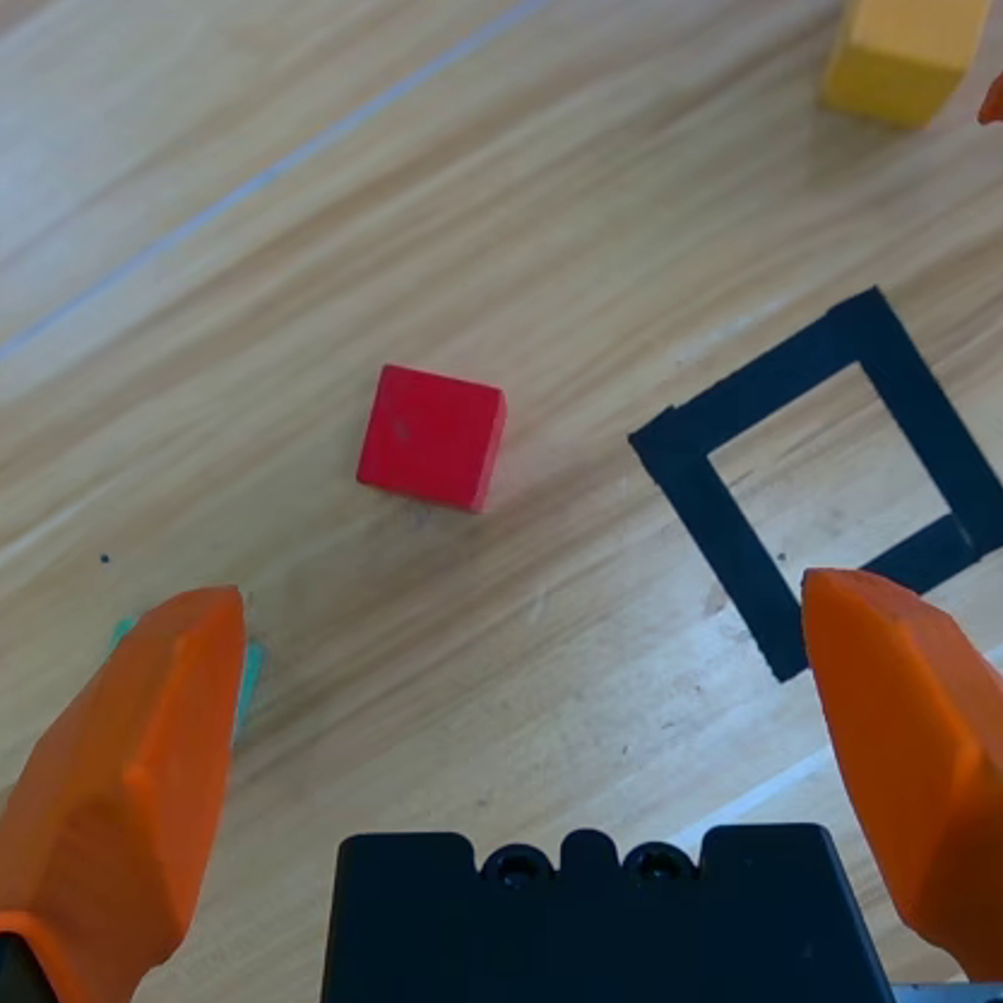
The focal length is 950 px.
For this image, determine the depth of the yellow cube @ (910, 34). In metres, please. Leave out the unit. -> 0.294
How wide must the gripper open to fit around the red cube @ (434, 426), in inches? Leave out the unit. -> 1.7
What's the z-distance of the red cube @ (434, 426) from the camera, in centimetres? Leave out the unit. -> 30.5
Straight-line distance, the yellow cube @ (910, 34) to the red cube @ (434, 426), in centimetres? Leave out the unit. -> 19.3
